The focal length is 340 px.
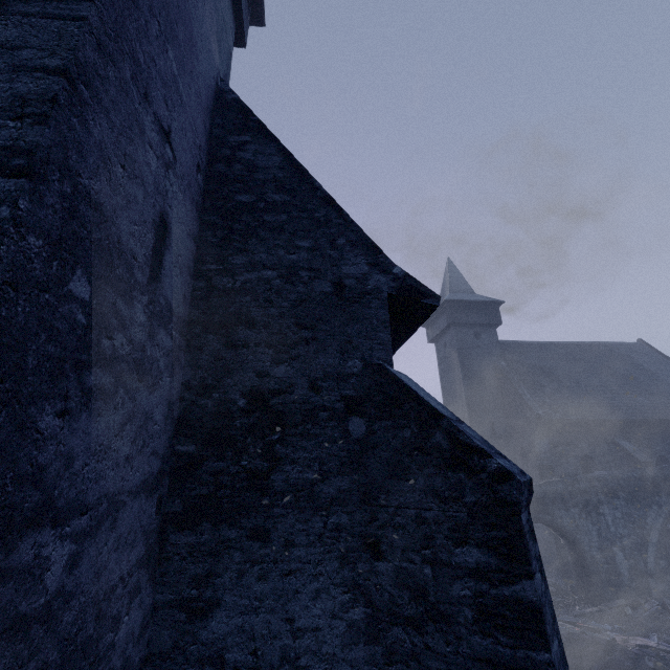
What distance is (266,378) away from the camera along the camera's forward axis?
3.80 meters

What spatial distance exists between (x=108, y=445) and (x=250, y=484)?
5.01 ft

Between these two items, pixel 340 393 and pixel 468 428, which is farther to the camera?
pixel 340 393

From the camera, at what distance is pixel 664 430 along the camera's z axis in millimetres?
18484

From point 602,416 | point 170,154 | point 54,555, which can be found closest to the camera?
point 54,555

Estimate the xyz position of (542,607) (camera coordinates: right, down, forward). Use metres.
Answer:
(1.57, 2.06, 2.53)

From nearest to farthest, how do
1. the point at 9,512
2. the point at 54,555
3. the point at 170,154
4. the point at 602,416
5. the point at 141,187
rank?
the point at 9,512
the point at 54,555
the point at 141,187
the point at 170,154
the point at 602,416

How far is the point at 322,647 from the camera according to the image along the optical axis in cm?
297

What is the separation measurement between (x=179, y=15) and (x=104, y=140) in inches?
104

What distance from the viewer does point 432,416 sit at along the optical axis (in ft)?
10.7

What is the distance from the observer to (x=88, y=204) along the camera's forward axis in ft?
6.72

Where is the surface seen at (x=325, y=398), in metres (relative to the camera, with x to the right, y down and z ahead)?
(-0.11, 0.71, 3.78)

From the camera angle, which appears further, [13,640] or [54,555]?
[54,555]

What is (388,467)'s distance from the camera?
338 cm

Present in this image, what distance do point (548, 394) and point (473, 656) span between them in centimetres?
2041

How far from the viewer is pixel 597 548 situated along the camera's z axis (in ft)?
40.3

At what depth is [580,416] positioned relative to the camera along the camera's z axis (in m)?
17.8

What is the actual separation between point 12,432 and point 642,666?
12.9 m

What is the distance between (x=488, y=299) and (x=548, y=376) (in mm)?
6097

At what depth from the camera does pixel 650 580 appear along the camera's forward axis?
12.0 m

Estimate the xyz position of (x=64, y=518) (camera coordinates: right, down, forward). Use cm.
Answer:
(-148, 100, 183)

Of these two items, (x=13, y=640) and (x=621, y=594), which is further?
(x=621, y=594)

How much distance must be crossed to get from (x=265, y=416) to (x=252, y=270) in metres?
1.85
